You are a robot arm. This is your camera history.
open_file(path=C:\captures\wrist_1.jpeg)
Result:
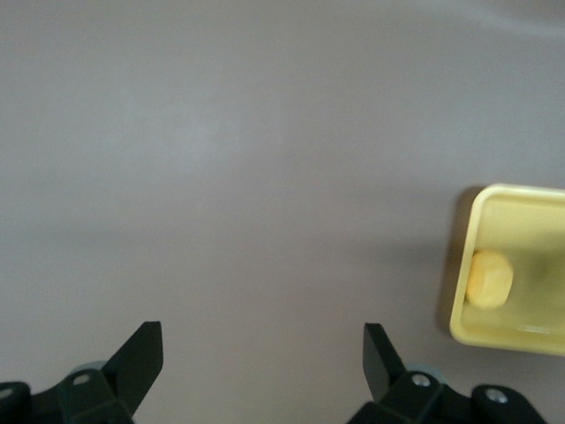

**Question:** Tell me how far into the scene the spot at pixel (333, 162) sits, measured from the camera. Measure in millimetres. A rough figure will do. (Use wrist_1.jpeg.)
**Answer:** 557 millimetres.

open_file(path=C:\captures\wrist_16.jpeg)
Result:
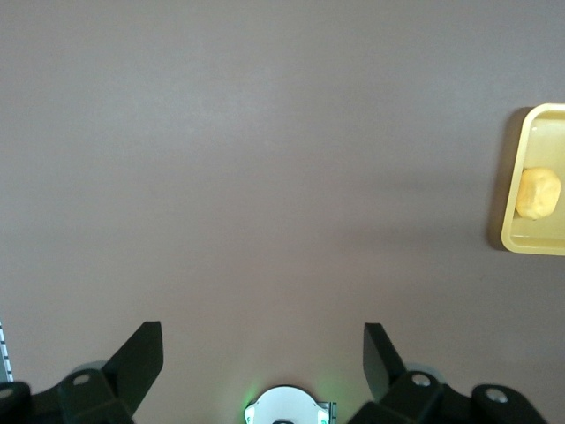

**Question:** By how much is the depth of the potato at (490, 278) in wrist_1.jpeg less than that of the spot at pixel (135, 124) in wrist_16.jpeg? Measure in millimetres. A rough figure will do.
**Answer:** 136 millimetres.

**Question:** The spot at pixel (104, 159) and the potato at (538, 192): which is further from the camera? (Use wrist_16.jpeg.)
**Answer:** The spot at pixel (104, 159).

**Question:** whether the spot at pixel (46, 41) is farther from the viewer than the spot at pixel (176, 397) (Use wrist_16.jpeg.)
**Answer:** No.

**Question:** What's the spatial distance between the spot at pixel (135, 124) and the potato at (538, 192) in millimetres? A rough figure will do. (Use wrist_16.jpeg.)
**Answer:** 739 millimetres.

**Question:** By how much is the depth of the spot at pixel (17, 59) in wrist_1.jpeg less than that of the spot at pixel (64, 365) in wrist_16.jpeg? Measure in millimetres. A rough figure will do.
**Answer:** 218 millimetres.

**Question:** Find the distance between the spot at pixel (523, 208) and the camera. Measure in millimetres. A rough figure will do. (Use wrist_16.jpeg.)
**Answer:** 601 millimetres.

